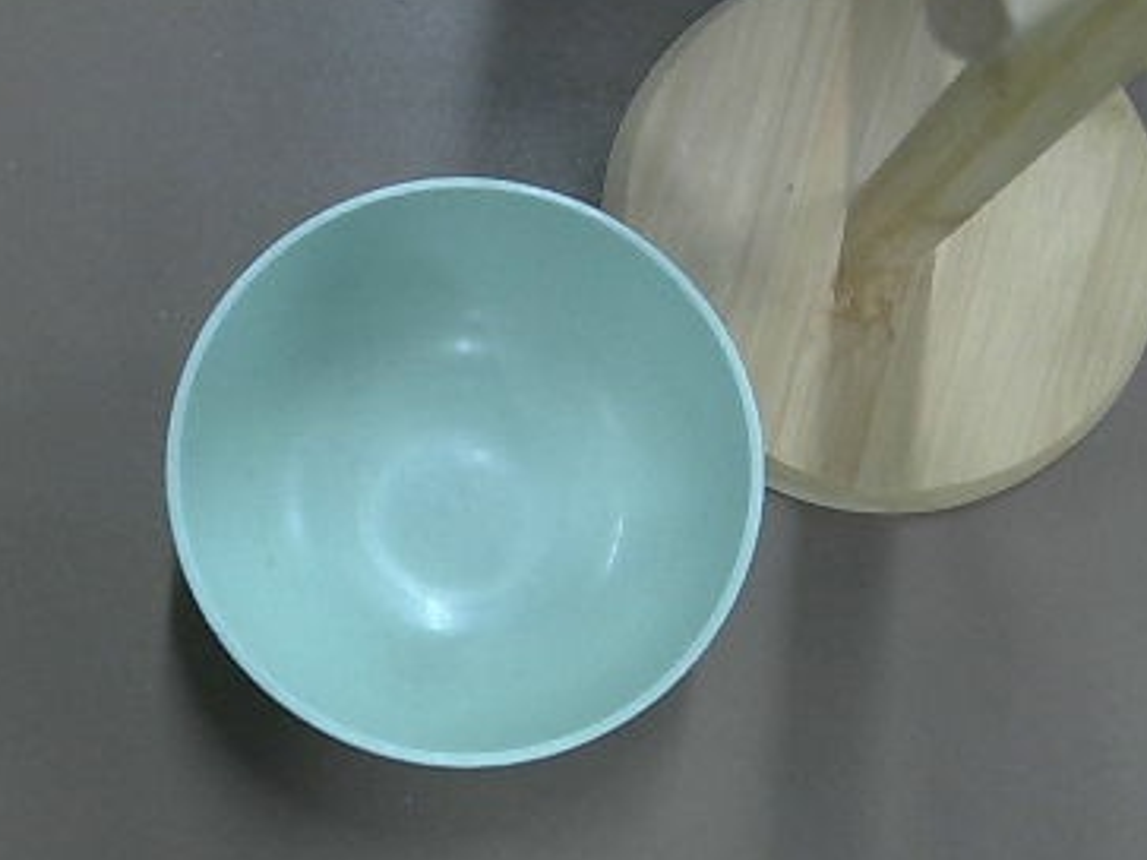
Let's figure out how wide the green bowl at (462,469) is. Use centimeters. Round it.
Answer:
13 cm.
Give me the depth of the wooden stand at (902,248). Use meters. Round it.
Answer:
0.36 m.
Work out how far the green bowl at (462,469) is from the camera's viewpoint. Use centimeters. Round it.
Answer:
38 cm.
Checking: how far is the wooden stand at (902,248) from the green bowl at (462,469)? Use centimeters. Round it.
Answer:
12 cm.
